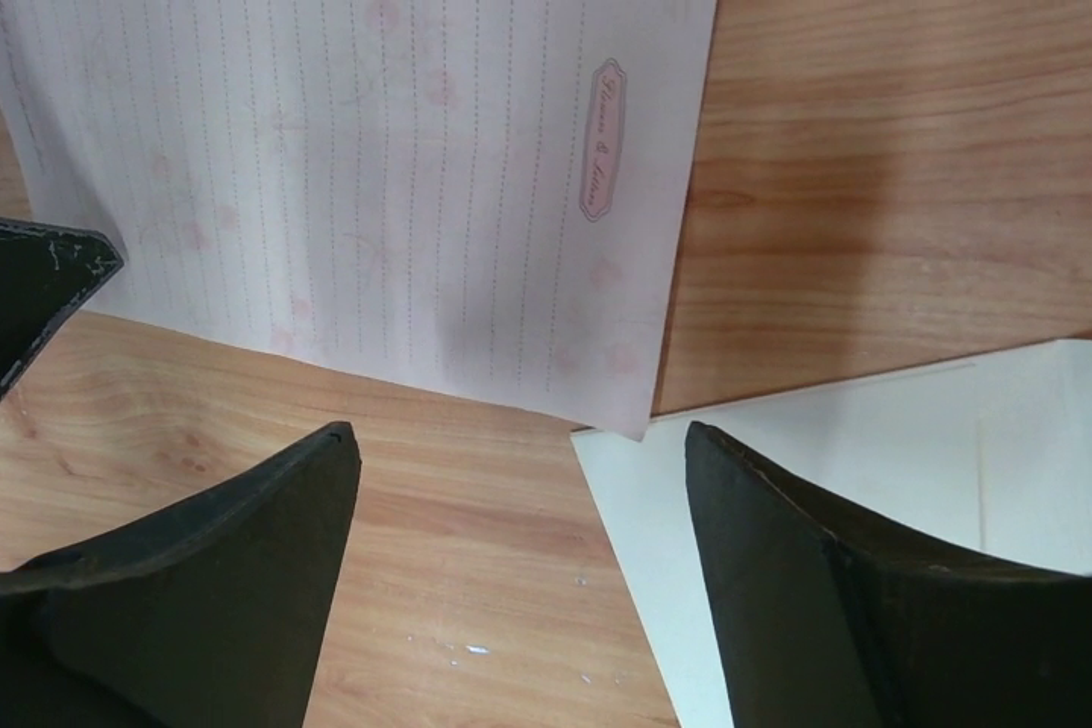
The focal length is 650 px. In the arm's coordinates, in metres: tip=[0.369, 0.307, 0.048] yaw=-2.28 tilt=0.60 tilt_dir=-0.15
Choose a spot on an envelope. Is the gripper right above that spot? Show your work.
Envelope: pixel (998, 446)
Spot straight below the gripper: (538, 387)
Gap right in the picture ≈ 0.107 m
Gap up in the picture ≈ 0.001 m
Picture right, in the arm's axes = (cos(yaw), sin(yaw)) = (cos(-2.28), sin(-2.28)) = (-0.651, -0.759)
Picture up, in the arm's axes = (-sin(yaw), cos(yaw)) = (0.759, -0.651)
Move = gap right × picture right + gap up × picture up = 0.107 × (-0.651, -0.759) + 0.001 × (0.759, -0.651) = (-0.069, -0.082) m
Goal = tip + move = (0.369, 0.307) + (-0.069, -0.082) = (0.300, 0.225) m
Length of the move = √((-0.069)² + (-0.082)²) = 0.107 m
Lined up (within 0.02 m)? 0.107 ≥ 0.02, so no
